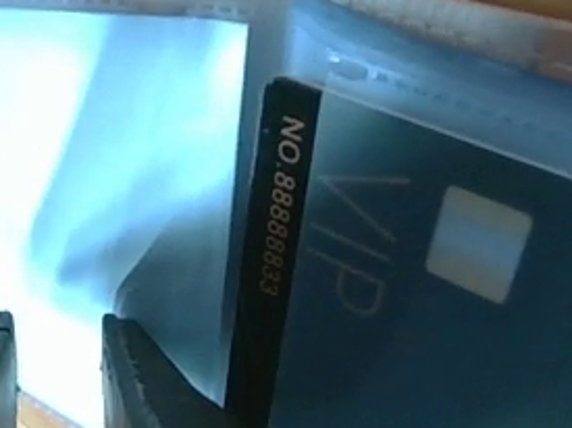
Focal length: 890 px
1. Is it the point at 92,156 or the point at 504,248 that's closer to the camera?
The point at 504,248.
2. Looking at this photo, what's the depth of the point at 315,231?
10.6 centimetres.
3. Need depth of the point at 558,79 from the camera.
9.5 centimetres.
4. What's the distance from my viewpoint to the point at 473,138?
9.2 centimetres.
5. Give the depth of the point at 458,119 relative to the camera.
9.2 centimetres.
